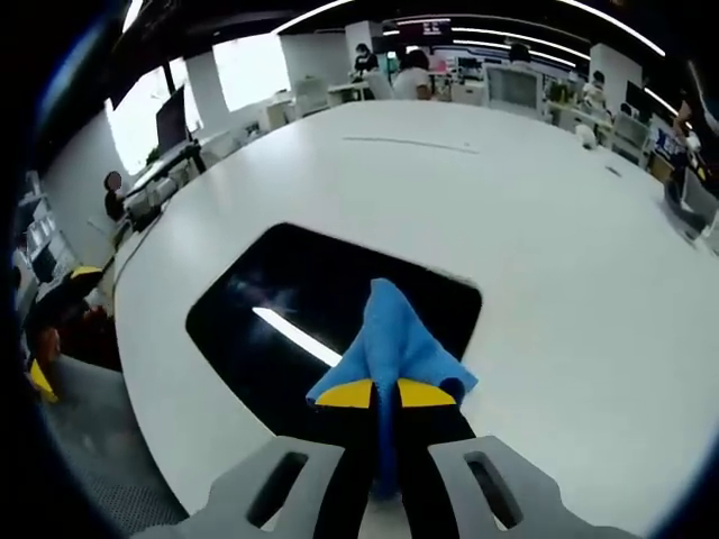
point (363, 401) to the blue cleaning cloth near (393, 344) dist: 0.036 m
farther item, the blue cleaning cloth near (393, 344) vs point (269, 97): point (269, 97)
point (280, 313) depth: 0.170 m
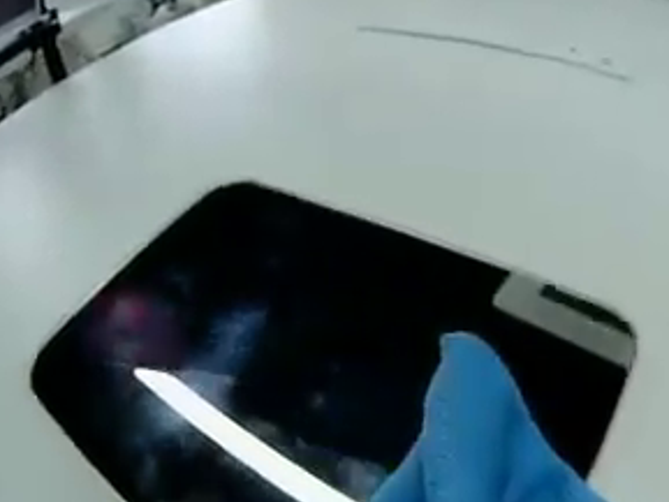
the blue cloth near (478, 473) to point (195, 389) dist: 0.112 m
farther item, point (540, 3) vs the blue cloth near (478, 473): point (540, 3)
point (667, 151) depth: 0.260 m
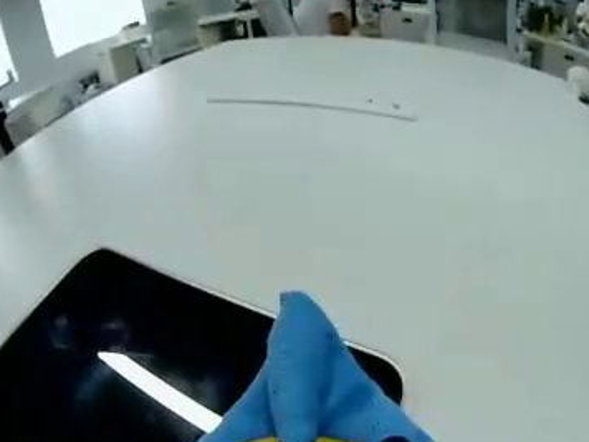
the cloth near (310, 386) to point (245, 416) dist: 0.027 m
farther item, the cloth near (310, 386) vs point (313, 234): point (313, 234)
point (512, 280) depth: 0.176 m
